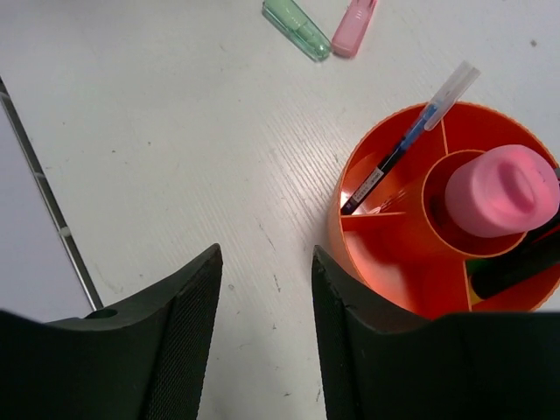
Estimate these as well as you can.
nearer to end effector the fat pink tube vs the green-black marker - The fat pink tube
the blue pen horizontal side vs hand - Right
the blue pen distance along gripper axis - 10.2 cm
